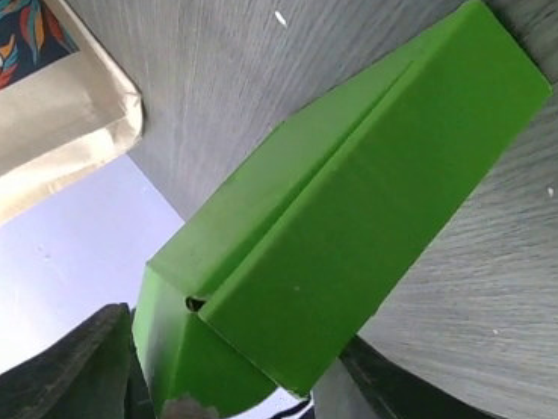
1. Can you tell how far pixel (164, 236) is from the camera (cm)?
80.5 centimeters.
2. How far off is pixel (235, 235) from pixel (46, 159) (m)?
0.344 meters.
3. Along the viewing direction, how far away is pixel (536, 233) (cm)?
16.0 centimeters.
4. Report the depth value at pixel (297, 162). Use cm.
13.4 centimeters.
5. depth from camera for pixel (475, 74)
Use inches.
4.7 inches.
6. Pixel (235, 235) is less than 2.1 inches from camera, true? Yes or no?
No.
